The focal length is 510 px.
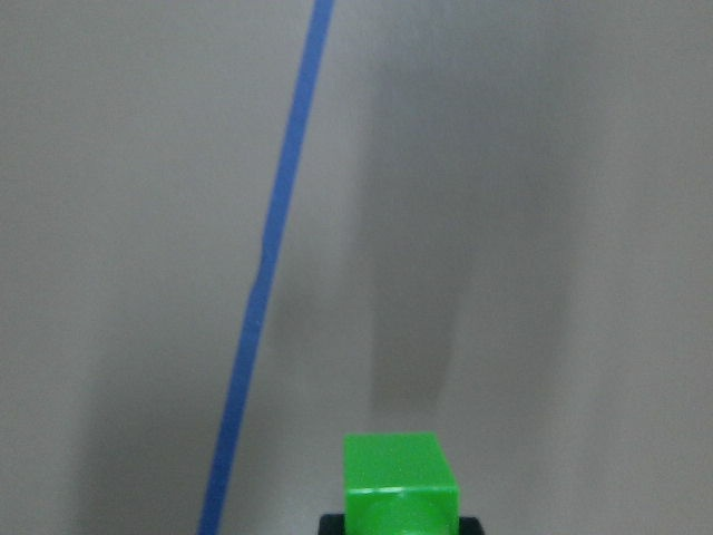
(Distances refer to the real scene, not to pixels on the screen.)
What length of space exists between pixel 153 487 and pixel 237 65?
217mm

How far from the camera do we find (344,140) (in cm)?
26.5

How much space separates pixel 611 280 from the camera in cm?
26.6

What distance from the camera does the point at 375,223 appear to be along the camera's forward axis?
26.4cm

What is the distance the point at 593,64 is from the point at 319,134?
149mm

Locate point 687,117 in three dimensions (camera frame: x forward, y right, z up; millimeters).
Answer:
(270, 174, 78)

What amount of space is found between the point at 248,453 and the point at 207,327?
6.6cm

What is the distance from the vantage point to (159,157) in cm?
26.2

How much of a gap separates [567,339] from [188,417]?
19.6 centimetres

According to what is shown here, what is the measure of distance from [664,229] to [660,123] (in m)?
0.056

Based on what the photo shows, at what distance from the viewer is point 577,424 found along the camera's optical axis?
26.2 cm

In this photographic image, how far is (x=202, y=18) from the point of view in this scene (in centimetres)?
26.5

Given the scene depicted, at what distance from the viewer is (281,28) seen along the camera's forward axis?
0.873 ft

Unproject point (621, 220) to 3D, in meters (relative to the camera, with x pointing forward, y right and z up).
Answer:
(0.267, 0.136, 0.024)

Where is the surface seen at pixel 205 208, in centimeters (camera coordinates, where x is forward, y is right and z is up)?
(26.1, -7.7, 2.9)

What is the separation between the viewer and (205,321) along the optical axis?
0.259 m

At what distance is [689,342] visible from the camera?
266mm

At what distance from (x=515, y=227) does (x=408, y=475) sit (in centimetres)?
16.2
